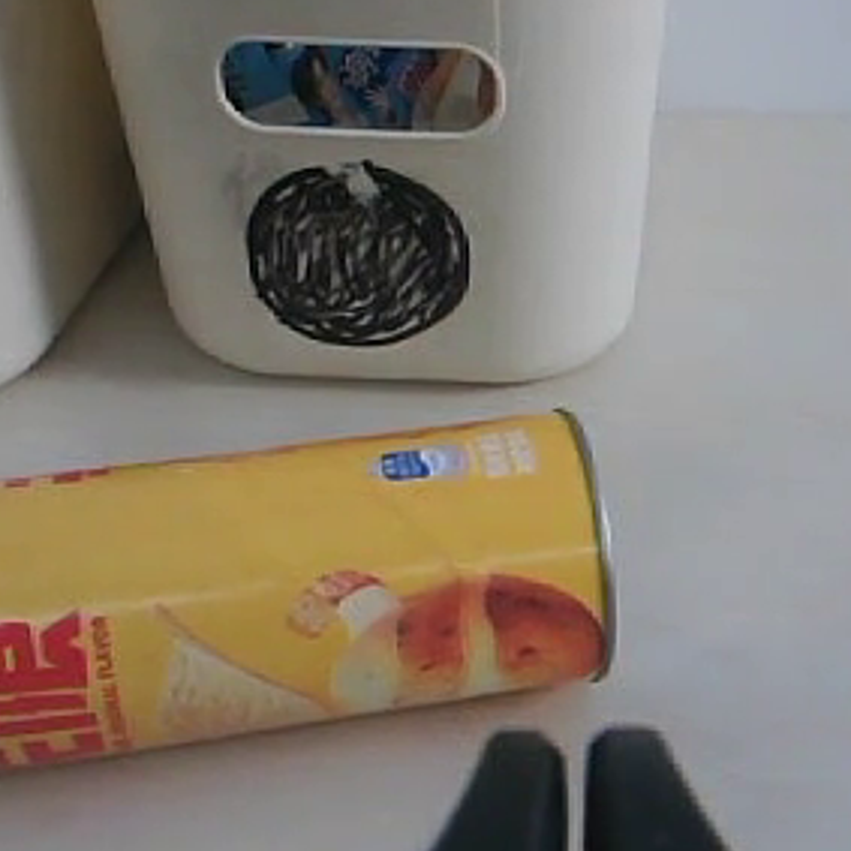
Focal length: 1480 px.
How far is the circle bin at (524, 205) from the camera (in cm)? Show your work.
Physical size ≈ 15.7 cm
Edge pixels: (115, 79), (657, 79)
Apparent size = 657 - 115 = 542 px
Distance from the camera = focal length × physical size / apparent size = 1480 × 15.7 / 542 = 42.9 cm
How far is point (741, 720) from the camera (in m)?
0.365
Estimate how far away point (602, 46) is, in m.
0.415
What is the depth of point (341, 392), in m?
0.479
